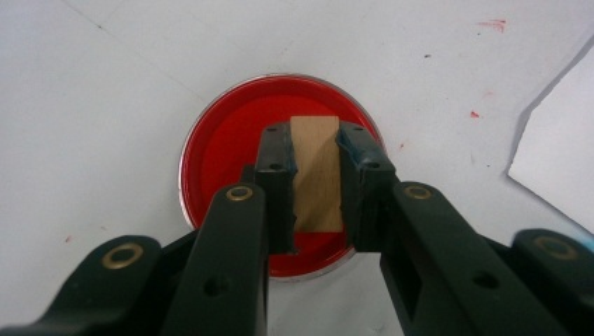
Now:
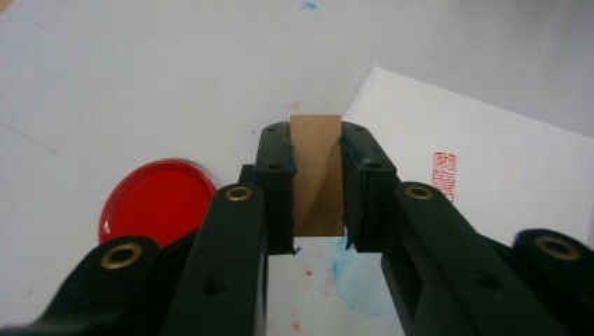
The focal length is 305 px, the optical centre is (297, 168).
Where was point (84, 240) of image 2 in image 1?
[147, 177]
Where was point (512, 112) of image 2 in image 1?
out of view
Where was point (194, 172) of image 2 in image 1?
[342, 106]
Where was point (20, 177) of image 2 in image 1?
[45, 58]
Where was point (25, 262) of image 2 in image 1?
[59, 193]
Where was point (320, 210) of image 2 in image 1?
moved
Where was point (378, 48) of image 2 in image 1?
out of view
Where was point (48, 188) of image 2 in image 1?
[89, 84]
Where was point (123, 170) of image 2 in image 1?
[211, 78]
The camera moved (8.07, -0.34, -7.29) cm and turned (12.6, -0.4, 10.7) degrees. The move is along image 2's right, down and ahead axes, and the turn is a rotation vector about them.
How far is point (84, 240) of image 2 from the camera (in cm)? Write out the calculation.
Match in image 1: (147, 177)
Lens distortion: small
Corrected for the turn = (147, 177) rotated by (-12.6, 0.4, -10.7) degrees = (154, 274)
Shift in x = 154 - 84 = 70 px
Pixels from centre = 154 - 297 = -143 px
Depth = (focal length * move right - pixels from centre * move ahead) / shift = (305 * 8.07 - (-143) * (-7.29)) / 70 = (2461.35 - 1042.47) / 70 = 1418.88 / 70 = 20.3 cm
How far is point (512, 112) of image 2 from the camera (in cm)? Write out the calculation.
Match in image 1: out of view, so can't triangulate
Depth ≈ 20.0 cm
